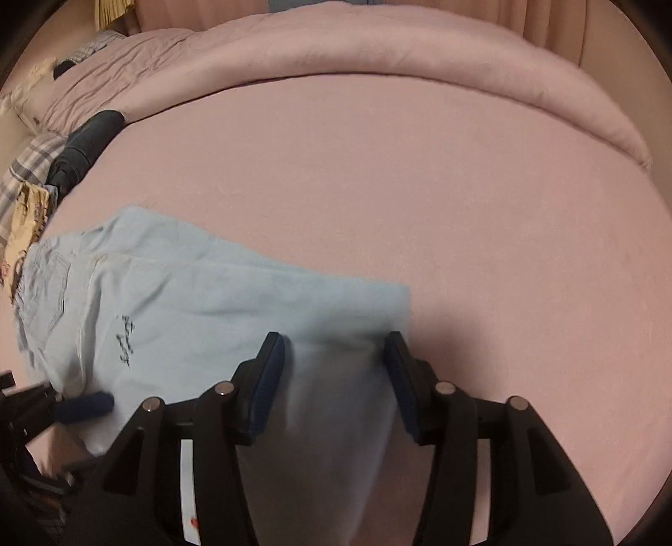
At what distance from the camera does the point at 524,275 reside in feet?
0.443

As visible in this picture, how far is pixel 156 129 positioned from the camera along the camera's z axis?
0.296 metres

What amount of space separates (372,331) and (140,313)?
14.8 centimetres

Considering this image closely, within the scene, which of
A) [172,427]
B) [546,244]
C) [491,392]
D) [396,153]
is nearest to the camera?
[172,427]

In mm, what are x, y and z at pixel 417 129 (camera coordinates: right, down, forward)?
(75, -136, 208)

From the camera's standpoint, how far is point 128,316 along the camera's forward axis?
13.1 cm

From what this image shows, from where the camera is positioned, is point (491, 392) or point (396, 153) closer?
point (491, 392)

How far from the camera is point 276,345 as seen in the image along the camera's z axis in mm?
113

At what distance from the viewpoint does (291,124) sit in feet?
0.756

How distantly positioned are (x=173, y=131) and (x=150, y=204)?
0.171 m

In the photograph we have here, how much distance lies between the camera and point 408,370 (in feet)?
0.296

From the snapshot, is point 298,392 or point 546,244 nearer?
point 298,392

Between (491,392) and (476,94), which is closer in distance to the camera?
(491,392)

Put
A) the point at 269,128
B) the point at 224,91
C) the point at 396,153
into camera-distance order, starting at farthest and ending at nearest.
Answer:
1. the point at 224,91
2. the point at 269,128
3. the point at 396,153

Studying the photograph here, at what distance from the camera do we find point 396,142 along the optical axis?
19.9cm

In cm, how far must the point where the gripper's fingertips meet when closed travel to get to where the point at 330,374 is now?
1.8

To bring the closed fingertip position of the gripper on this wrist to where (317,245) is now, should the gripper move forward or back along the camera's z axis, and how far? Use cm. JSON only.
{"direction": "forward", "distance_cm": 2.4}

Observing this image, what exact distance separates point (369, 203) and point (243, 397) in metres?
0.138

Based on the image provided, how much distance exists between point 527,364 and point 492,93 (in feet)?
1.113

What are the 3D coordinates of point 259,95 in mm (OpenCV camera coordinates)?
(-108, -244, 281)

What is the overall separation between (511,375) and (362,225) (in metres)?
0.128

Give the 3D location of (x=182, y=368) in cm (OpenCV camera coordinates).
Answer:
(-8.7, 5.3, 11.8)

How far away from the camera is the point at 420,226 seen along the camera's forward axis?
0.155 metres

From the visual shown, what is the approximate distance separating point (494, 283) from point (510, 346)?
0.129 feet

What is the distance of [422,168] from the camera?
181 mm

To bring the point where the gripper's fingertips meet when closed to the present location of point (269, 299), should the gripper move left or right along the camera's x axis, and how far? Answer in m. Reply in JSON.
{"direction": "left", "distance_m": 0.038}

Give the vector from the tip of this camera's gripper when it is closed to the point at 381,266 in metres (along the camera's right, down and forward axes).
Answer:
(0.023, -0.040, 0.014)
